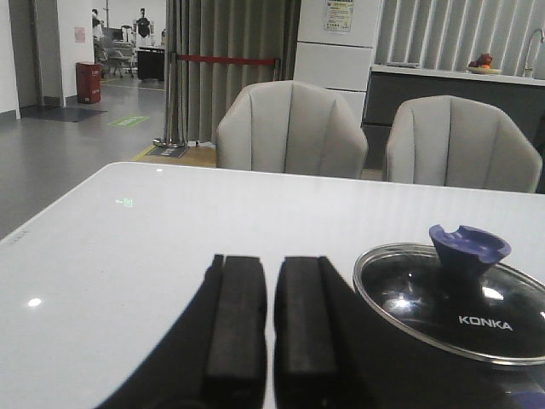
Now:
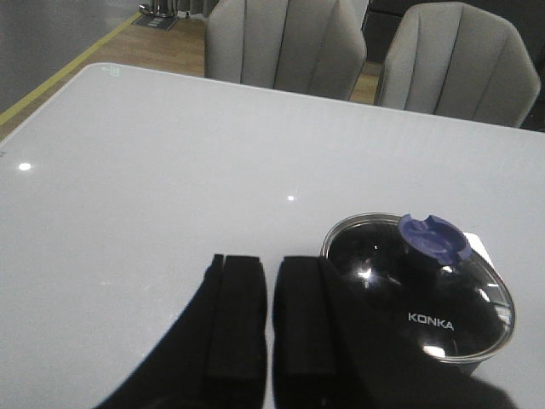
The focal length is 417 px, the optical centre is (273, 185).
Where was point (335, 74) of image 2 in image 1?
[340, 166]
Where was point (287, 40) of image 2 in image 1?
[292, 140]
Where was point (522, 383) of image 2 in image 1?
out of view
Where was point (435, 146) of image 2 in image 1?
[451, 209]
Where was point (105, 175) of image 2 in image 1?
[123, 245]
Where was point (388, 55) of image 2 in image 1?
[388, 144]
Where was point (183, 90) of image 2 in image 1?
[198, 178]
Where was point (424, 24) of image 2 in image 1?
[417, 115]
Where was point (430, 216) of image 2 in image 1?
[461, 227]
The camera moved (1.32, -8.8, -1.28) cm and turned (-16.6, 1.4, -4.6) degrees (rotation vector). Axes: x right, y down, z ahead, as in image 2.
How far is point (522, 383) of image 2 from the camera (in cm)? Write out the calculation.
Same point in image 1: out of view, so can't triangulate
Depth by eye ≈ 41.3 cm
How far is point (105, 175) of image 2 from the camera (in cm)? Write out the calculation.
Same point in image 1: (123, 245)
Lens distortion: small
Corrected for the turn = (123, 245) rotated by (16.6, -1.4, 4.6) degrees = (111, 111)
Disparity in y = 111 - 175 = -64 px
Pixels from centre = 111 - 185 = -74 px
Depth = (focal length × move down - pixels from centre × move ahead) / disparity = (417 × (-8.8) - (-74) × (-1.28)) / (-64) = (-3669.6 - 94.72) / (-64) = -3764.32 / (-64) = 58.8 cm
